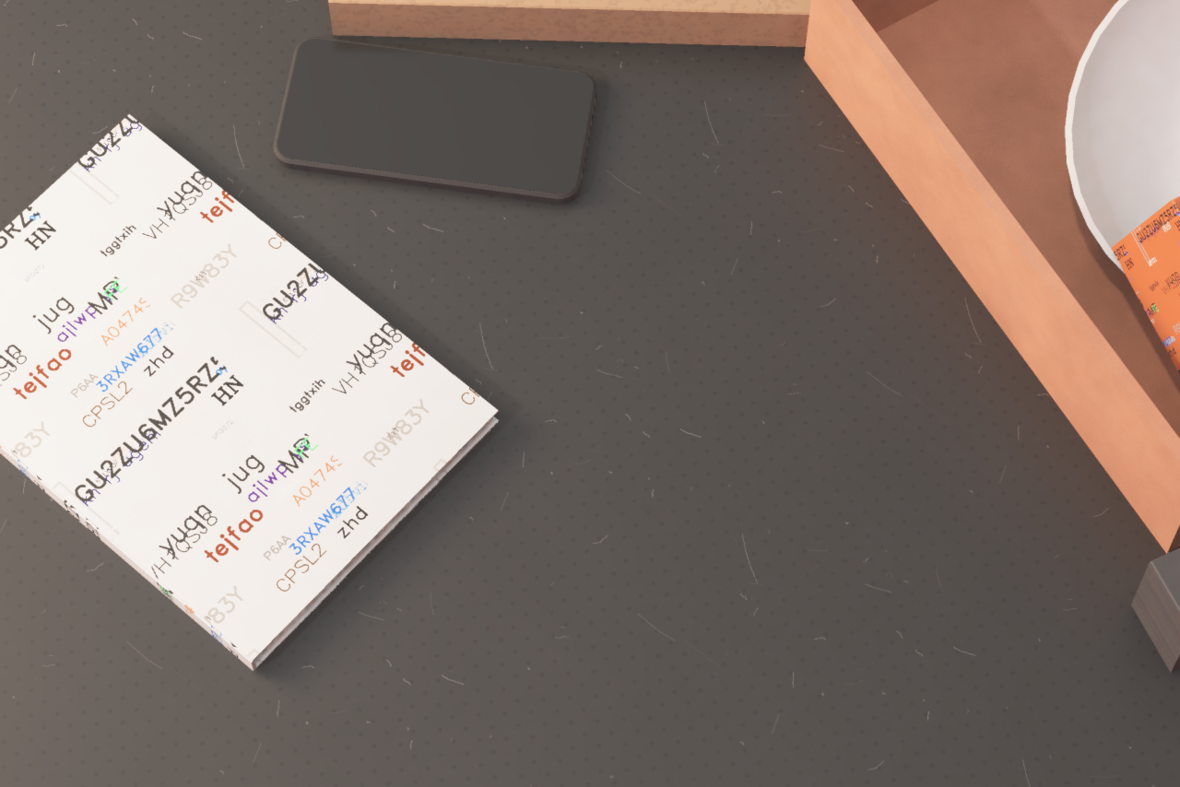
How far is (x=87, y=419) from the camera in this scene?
1391mm

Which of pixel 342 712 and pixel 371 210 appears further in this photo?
pixel 371 210

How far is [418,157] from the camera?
145.4 centimetres

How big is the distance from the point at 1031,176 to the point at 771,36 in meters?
0.14

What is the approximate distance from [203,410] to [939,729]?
358 millimetres

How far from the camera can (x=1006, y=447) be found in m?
1.40

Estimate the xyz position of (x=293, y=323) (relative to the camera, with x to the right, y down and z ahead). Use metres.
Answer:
(-0.136, -0.032, 1.412)

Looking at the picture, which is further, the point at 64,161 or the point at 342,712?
the point at 64,161

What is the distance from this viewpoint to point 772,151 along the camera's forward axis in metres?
1.47

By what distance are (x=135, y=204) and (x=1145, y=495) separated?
1.583 feet

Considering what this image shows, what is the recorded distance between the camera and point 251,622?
1.35 m

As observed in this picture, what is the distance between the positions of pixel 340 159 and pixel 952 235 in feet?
0.95

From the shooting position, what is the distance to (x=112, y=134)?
145.5cm

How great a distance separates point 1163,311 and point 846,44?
7.79 inches

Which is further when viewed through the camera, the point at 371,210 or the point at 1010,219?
the point at 371,210

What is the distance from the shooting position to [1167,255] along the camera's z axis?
1.32 m

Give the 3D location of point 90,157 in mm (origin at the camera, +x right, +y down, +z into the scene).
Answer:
(-234, -111, 1450)

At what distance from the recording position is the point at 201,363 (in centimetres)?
140.3

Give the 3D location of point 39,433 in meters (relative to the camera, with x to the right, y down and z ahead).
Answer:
(-0.248, 0.018, 1.388)

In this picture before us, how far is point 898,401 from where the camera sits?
55.45 inches

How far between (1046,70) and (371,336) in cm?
35.1
